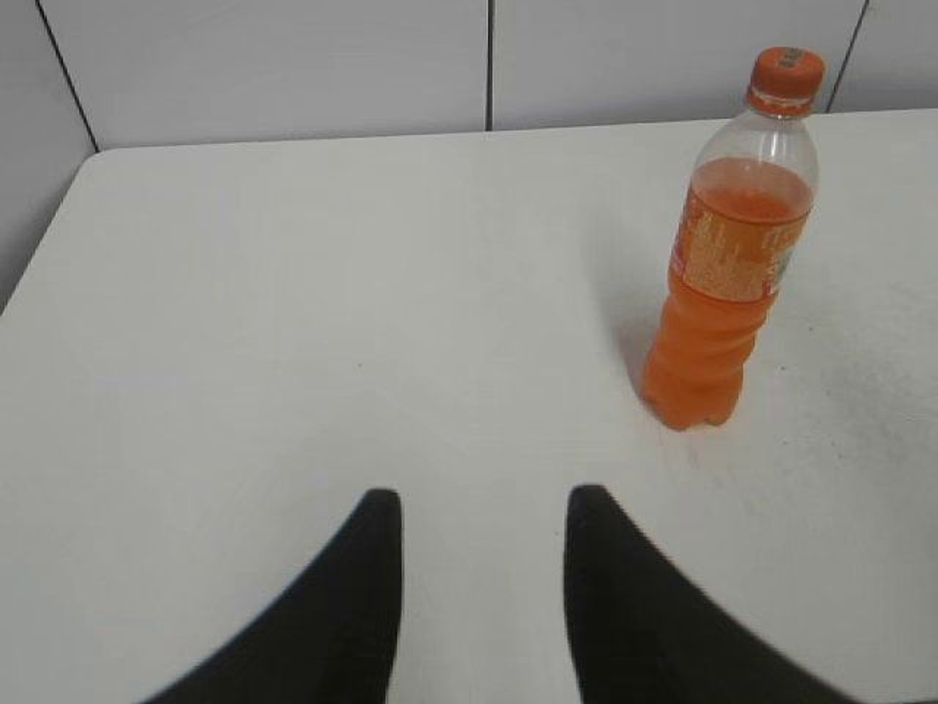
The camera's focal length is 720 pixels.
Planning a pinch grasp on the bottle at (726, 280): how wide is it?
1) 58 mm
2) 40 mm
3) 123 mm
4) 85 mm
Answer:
1)
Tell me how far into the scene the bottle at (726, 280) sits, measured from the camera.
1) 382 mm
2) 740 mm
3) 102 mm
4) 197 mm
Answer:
1)
